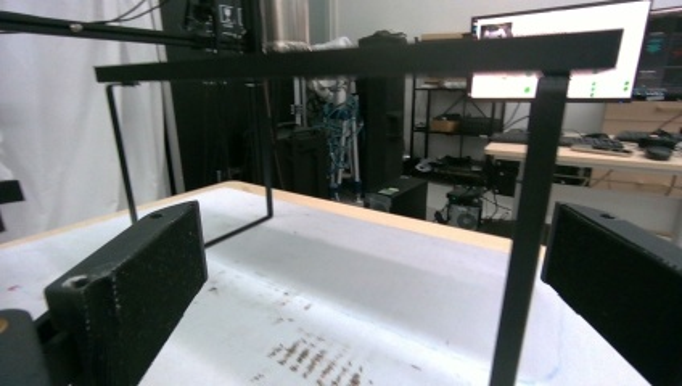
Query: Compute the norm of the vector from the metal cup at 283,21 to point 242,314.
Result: Approx. 25.9 cm.
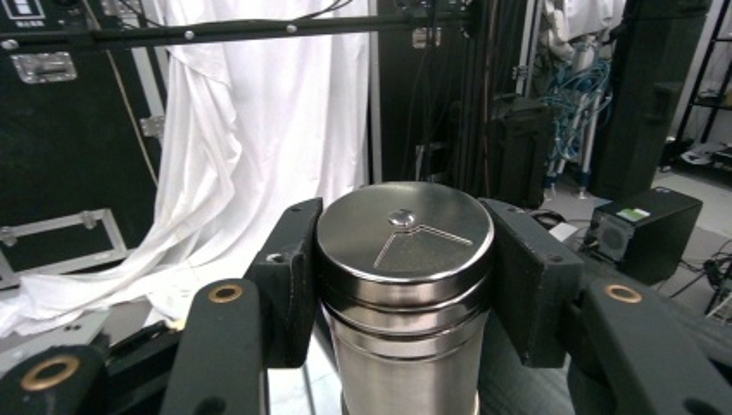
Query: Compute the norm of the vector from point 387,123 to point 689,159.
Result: Approx. 206.8 cm.
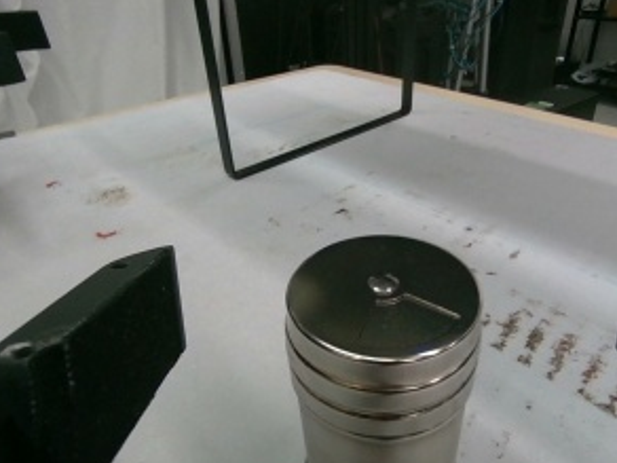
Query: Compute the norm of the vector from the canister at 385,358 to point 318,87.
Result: Approx. 48.8 cm.
